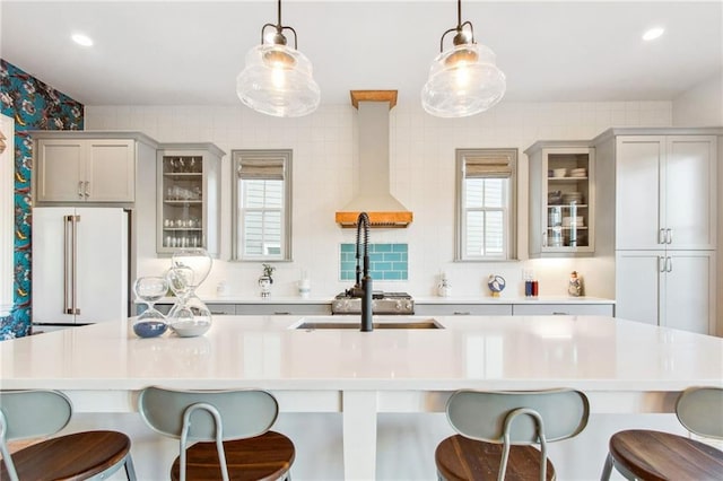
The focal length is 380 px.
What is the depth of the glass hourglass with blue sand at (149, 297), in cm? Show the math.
Edges: (150, 276), (150, 338)
True size ≈ 27.0 cm
Apparent size = 338 - 276 = 62 px
Depth = focal length · true size / apparent size = 380 · 27.0 / 62 = 165.5 cm
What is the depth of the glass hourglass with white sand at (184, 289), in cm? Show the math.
Edges: (189, 248), (189, 337)
True size ≈ 38.6 cm
Apparent size = 337 - 248 = 89 px
Depth = focal length · true size / apparent size = 380 · 38.6 / 89 = 164.8 cm
